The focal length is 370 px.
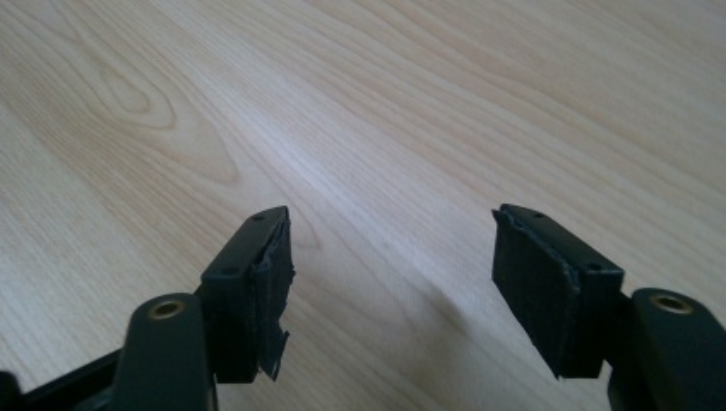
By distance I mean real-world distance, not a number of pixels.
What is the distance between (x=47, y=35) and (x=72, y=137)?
0.063 metres

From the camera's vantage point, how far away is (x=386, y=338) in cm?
11.4

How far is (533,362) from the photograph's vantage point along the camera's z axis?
11.5 cm

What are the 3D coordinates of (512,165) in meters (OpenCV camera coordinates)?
(0.061, -0.016, 0.152)

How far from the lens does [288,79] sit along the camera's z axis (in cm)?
16.3

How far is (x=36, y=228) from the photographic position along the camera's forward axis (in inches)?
4.71

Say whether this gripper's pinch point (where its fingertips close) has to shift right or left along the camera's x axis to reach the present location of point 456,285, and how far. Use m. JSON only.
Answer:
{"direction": "right", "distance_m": 0.023}

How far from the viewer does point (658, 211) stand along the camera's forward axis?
14.8 cm

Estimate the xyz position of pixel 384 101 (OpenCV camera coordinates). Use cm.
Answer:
(1.0, -4.5, 16.2)

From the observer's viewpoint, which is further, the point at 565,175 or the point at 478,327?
the point at 565,175

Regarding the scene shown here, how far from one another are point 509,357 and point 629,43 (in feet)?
0.630

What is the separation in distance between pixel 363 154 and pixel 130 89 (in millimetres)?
99

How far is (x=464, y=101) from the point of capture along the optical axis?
0.548 feet

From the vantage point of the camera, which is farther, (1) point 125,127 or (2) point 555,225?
(1) point 125,127

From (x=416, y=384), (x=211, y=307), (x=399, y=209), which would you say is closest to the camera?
(x=211, y=307)

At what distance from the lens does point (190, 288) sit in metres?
0.115

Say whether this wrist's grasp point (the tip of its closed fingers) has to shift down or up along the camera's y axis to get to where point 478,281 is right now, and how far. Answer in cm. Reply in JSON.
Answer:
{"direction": "down", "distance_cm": 1.9}

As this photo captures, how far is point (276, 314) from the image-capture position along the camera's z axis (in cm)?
8.0

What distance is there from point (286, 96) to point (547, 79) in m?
0.125

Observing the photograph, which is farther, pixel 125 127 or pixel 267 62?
pixel 267 62

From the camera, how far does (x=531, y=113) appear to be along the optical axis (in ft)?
0.551

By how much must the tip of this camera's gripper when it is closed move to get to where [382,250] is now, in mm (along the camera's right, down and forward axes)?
(-2, 9, 15)

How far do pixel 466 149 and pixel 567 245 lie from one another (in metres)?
0.086

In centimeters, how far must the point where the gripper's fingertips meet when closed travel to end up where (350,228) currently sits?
2.2

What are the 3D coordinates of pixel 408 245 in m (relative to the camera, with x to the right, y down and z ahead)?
(0.016, 0.014, 0.129)

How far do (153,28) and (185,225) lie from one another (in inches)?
4.18

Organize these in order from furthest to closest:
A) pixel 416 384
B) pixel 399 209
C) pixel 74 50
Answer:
pixel 74 50, pixel 399 209, pixel 416 384
